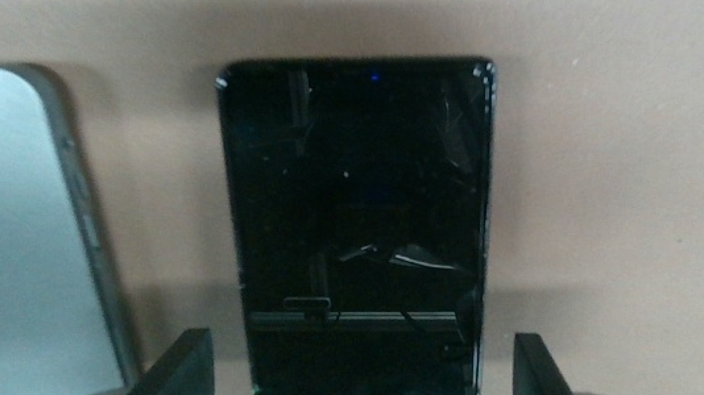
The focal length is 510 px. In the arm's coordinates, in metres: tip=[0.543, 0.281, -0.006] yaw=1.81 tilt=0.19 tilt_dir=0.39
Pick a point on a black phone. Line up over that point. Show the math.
Black phone: at (360, 157)
Going straight down, the gripper lands at: (369, 344)
Offset right in the picture ≈ 0.000 m
Offset up in the picture ≈ 0.067 m
Picture right, in the arm's axes = (cos(yaw), sin(yaw)) = (cos(1.81), sin(1.81)) = (-0.237, 0.972)
Picture up, in the arm's axes = (-sin(yaw), cos(yaw)) = (-0.972, -0.237)
Move = offset right × picture right + offset up × picture up = 0.000 × (-0.237, 0.972) + 0.067 × (-0.972, -0.237) = (-0.065, -0.016) m
New position = tip + move = (0.543, 0.281) + (-0.065, -0.016) = (0.478, 0.265) m
Length of the move = √((-0.065)² + (-0.016)²) = 0.067 m
Lined up before moving (within 0.02 m)? 0.067 ≥ 0.02, so no
